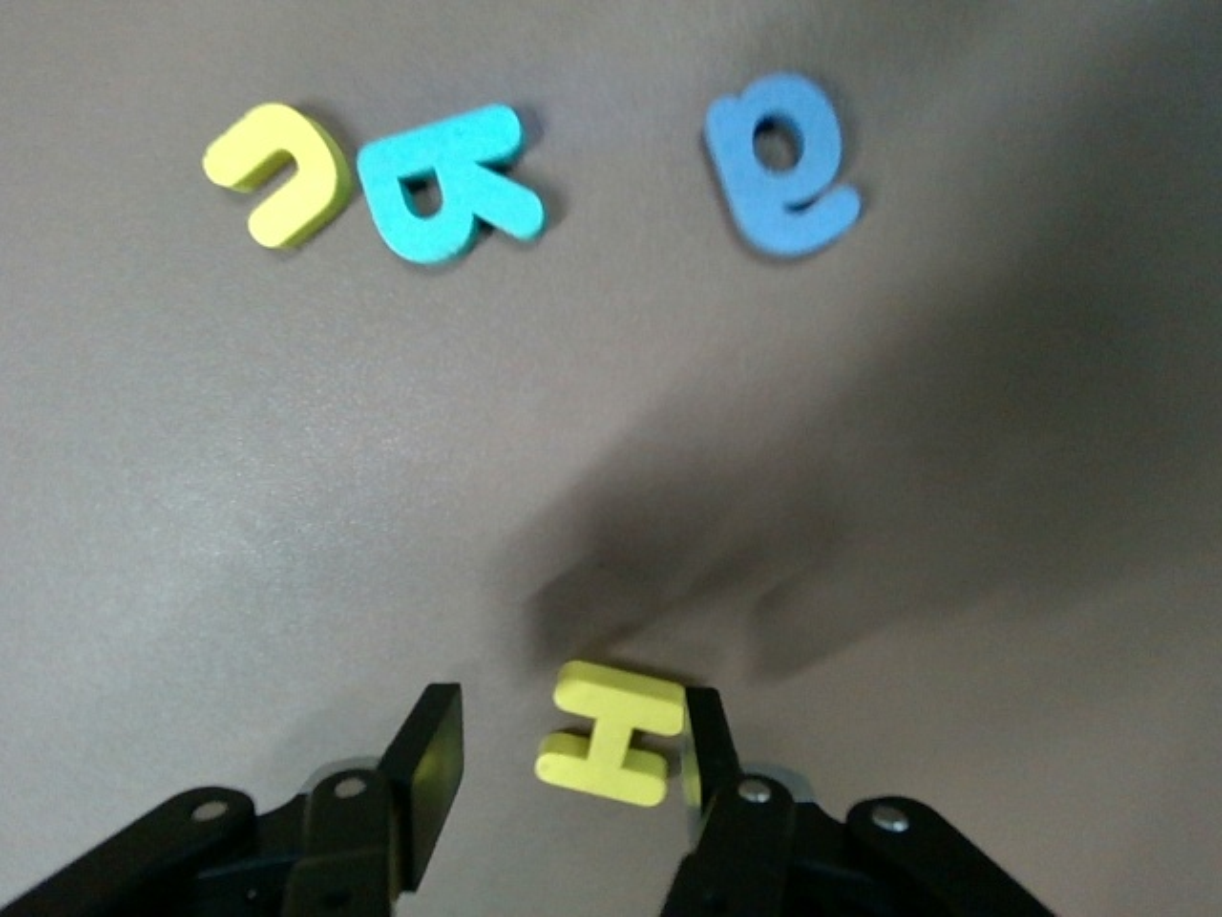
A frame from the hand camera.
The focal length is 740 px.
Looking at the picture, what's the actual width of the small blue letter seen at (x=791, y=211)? 2.4 cm
